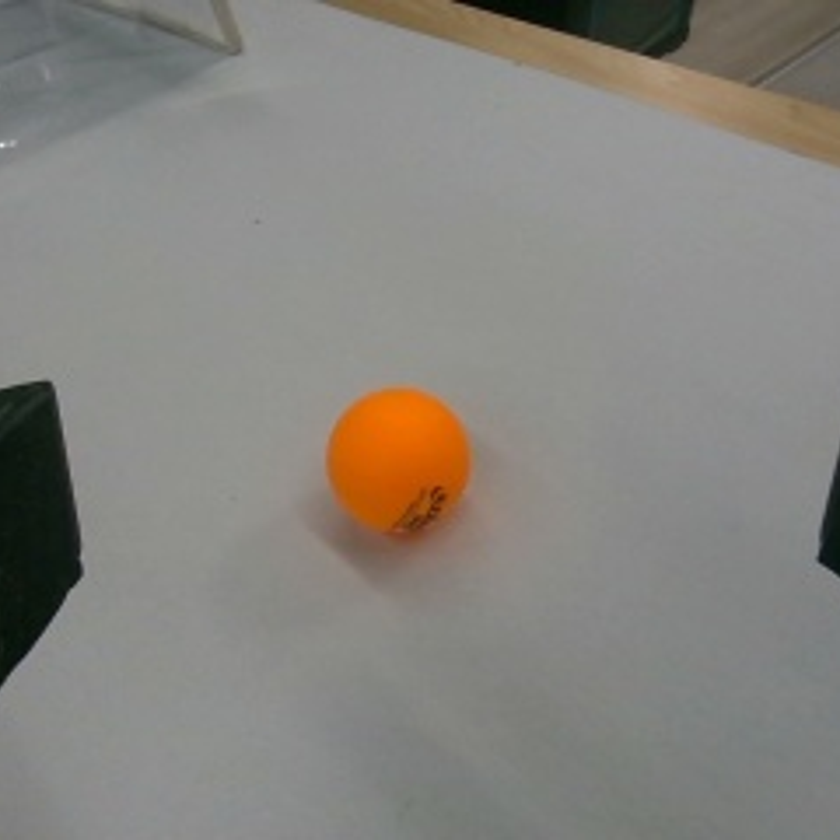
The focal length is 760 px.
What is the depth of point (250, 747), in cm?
18.1
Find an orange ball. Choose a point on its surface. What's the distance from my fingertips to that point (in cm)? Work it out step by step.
Where the fingertips would meet: pixel (454, 463), depth ≈ 11.2 cm
Orange ball: pixel (397, 442), depth ≈ 19.9 cm
Ahead = object depth − fingertip depth = 19.9 − 11.2 = 8.7 cm
Right of the fingertips ≈ -0.8 cm
Down from the fingertips ≈ 0.0 cm
Straight-line distance = √(ahead² + right² + down²) = √(8.7² + (-0.8)² + 0.0²) = 8.7 cm
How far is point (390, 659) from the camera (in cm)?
19.4
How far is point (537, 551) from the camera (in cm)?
21.5
